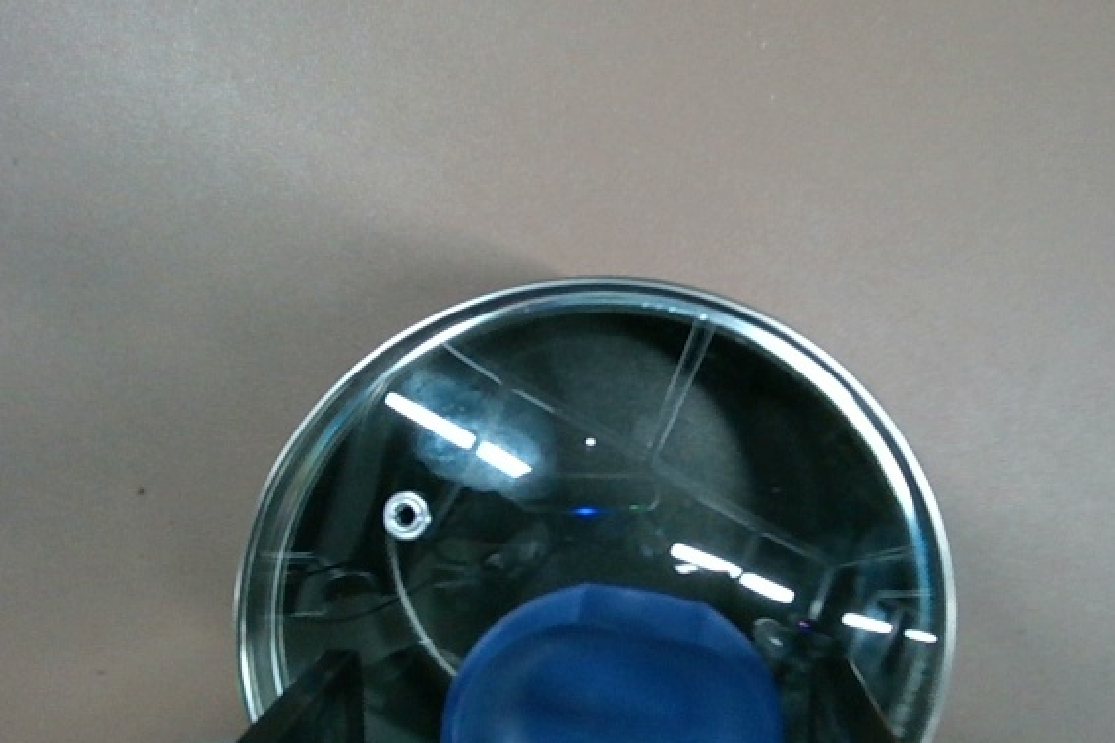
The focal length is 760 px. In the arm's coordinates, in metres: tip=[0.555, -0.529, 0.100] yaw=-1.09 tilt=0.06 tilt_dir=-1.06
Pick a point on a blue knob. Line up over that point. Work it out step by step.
Blue knob: at (608, 718)
Where the gripper would land: (587, 701)
Error right in the picture ≈ 0.005 m
Error up in the picture ≈ 0.011 m, ignoring height (the point only appears below the landing spot because of the viewpoint)
Picture right, in the arm's axes = (cos(yaw), sin(yaw)) = (cos(-1.09), sin(-1.09)) = (0.462, -0.887)
Picture up, in the arm's axes = (-sin(yaw), cos(yaw)) = (0.887, 0.462)
Move = error right × picture right + error up × picture up = 0.005 × (0.462, -0.887) + 0.011 × (0.887, 0.462) = (0.012, 0.001) m
Goal = tip + move = (0.555, -0.529) + (0.012, 0.001) = (0.567, -0.528) m
Length of the move = √(0.012² + 0.001²) = 0.012 m
Lined up before moving (within 0.02 m)? 0.012 < 0.02, so yes
